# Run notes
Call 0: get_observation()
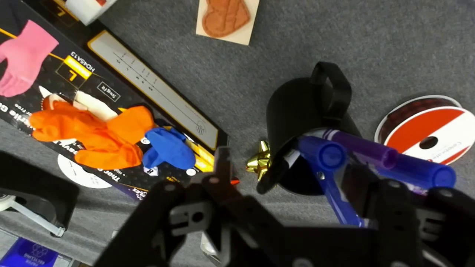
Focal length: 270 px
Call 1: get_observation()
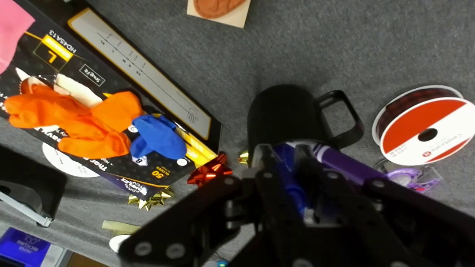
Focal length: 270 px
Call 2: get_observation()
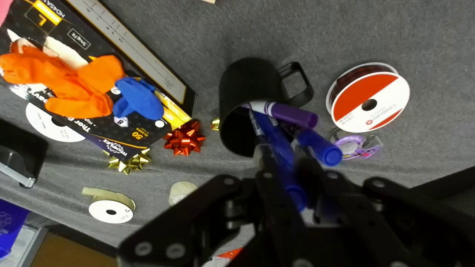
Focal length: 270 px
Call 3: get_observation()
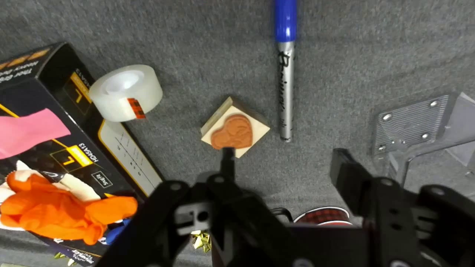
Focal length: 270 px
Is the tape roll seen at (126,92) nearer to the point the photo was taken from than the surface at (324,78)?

yes

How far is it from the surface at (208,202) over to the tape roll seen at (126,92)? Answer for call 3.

13.4 cm

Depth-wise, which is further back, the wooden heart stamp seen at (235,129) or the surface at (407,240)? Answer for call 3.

the wooden heart stamp seen at (235,129)

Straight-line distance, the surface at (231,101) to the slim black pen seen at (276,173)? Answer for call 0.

13.2 cm

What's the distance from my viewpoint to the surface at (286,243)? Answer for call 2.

7.6 cm

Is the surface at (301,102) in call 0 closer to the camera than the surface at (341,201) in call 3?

yes

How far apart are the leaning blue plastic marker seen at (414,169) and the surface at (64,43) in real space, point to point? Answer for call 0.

27.4 cm

